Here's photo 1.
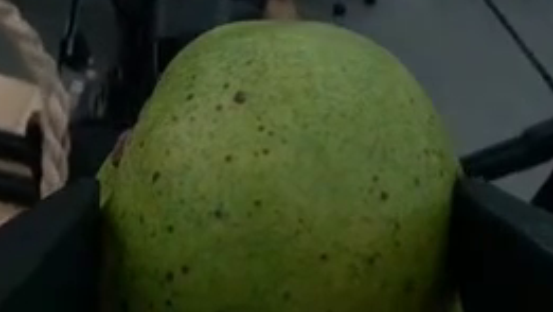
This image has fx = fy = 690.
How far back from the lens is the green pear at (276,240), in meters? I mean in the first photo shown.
0.094 metres
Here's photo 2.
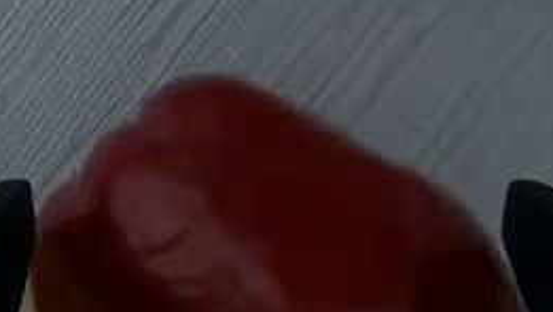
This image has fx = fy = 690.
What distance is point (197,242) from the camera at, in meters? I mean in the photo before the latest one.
0.095 metres
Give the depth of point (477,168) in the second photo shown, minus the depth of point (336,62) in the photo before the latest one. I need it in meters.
0.065 metres
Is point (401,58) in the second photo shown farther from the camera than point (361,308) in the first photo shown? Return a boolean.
true
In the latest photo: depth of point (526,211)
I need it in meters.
0.104 metres
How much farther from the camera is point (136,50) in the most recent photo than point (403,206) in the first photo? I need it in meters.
0.070 metres
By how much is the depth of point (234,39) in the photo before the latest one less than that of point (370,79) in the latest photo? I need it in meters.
0.061 metres
